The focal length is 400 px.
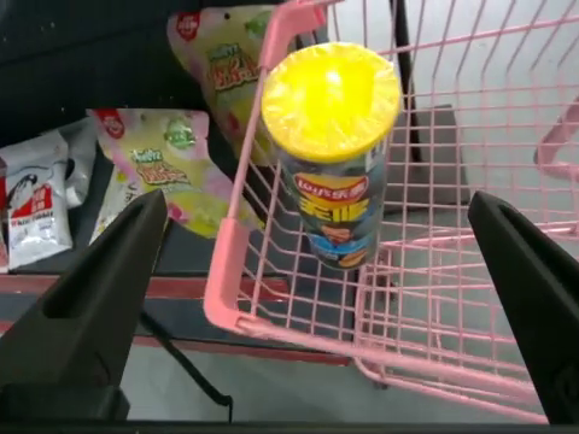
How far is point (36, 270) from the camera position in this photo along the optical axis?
63.8 cm

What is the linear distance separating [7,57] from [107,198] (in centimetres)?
25.8

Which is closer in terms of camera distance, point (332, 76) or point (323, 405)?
point (332, 76)

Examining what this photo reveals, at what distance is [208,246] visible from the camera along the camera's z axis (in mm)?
544

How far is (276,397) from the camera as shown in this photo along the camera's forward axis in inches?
37.42

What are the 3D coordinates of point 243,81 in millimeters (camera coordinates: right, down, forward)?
(-57, -164, 480)

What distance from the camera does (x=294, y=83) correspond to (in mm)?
197

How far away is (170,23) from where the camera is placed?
475 mm

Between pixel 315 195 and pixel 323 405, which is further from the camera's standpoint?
pixel 323 405

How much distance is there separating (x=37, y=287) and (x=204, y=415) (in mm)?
516

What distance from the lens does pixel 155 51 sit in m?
0.55

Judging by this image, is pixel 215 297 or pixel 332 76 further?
pixel 215 297

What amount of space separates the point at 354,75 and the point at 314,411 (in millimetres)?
884

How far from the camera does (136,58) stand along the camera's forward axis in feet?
1.85

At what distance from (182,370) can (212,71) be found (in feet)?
2.61

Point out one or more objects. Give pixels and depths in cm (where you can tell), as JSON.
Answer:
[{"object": "yellow lid", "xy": [332, 157], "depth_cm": 18.6}, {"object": "pink cart", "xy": [263, 314]}]

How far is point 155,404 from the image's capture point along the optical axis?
1.01m

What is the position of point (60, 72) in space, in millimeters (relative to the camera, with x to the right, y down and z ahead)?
(-356, -224, 610)
